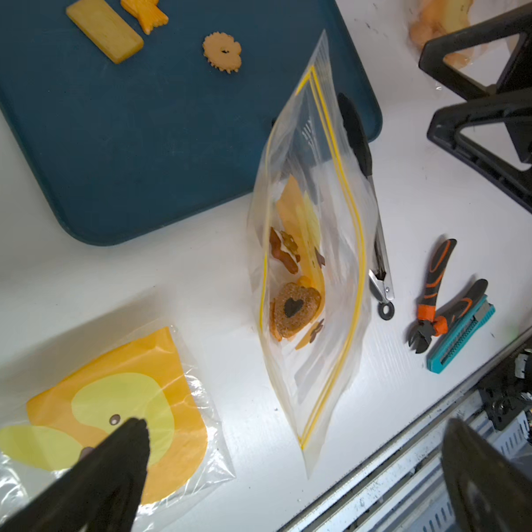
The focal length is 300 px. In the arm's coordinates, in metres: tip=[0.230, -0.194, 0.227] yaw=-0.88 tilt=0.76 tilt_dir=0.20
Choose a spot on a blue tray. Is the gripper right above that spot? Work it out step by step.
Blue tray: at (142, 137)
Spot straight below the gripper: (206, 360)
Error right in the picture: about -0.071 m
Error up in the picture: about 0.196 m
Picture right, in the arm's axes = (cos(yaw), sin(yaw)) = (cos(-0.88), sin(-0.88)) = (0.637, -0.771)
Picture up, in the arm's axes = (-sin(yaw), cos(yaw)) = (0.771, 0.637)
Move = error right * picture right + error up * picture up = -0.071 * (0.637, -0.771) + 0.196 * (0.771, 0.637) = (0.106, 0.180) m
Goal = tip + move = (0.230, -0.194) + (0.106, 0.180) = (0.336, -0.014) m
Length of the move = sqrt(0.106^2 + 0.180^2) = 0.209 m
Lined up (within 0.02 m)? 0.209 >= 0.02, so no
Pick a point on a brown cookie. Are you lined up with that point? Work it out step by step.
Brown cookie: at (298, 300)
Spot straight below the gripper: (206, 360)
Error right in the picture: about 0.077 m
Error up in the picture: about 0.053 m
Picture right, in the arm's axes = (cos(yaw), sin(yaw)) = (cos(-0.88), sin(-0.88)) = (0.637, -0.771)
Picture up, in the arm's axes = (-sin(yaw), cos(yaw)) = (0.771, 0.637)
Move = error right * picture right + error up * picture up = 0.077 * (0.637, -0.771) + 0.053 * (0.771, 0.637) = (0.090, -0.026) m
Goal = tip + move = (0.230, -0.194) + (0.090, -0.026) = (0.320, -0.220) m
Length of the move = sqrt(0.090^2 + (-0.026)^2) = 0.094 m
Lined up (within 0.02 m)? 0.094 >= 0.02, so no
